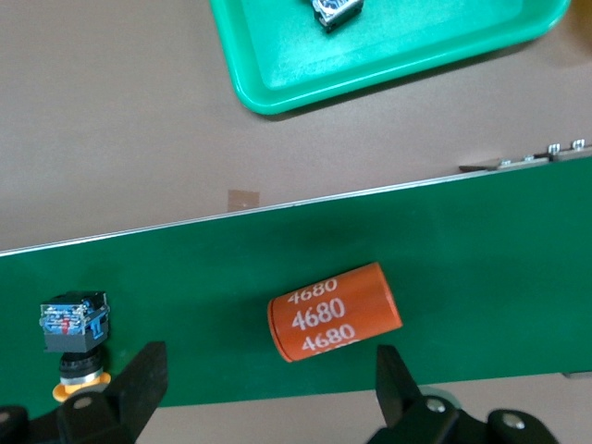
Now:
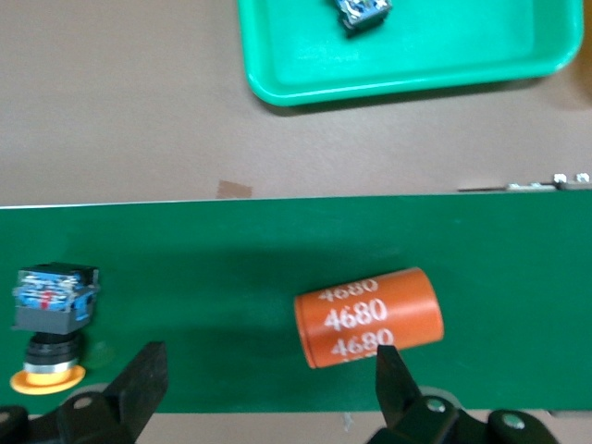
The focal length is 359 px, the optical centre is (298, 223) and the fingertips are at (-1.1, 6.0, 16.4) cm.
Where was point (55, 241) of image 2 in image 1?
[70, 273]
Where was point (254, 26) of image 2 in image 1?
[235, 41]
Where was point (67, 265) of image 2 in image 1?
[79, 294]
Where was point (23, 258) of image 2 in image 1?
[45, 291]
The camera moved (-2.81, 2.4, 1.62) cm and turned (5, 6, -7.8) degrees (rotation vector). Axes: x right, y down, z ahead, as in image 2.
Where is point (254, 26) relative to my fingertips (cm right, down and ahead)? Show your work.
Match in image 1: (235, 41)
Lens distortion: small
Without the rotation = (235, 41) rotated by (-5, -6, 7.8) degrees = (222, 66)
Disparity in y = 66 - 26 = 40 px
Pixels from centre = 66 - 223 = -157 px
Depth = (focal length * move down - pixels from centre * move ahead) / disparity = (359 * 2.4 - (-157) * 1.62) / 40 = (861.6 - (-254.34)) / 40 = 1115.94 / 40 = 27.9 cm
Right of the camera = (x - centre x) * depth / focal length = (254 - 298) * 27.9 / 359 = -3.4 cm
Down from the camera = (y - centre y) * depth / focal length = (26 - 223) * 27.9 / 359 = -15.3 cm
Offset = (right, down, depth) - fingertips = (-3.4, -15.3, 27.9) - (-1.1, 6.0, 16.4) = (-2.3, -21.3, 11.5) cm
Is that point where the fingertips would close? no
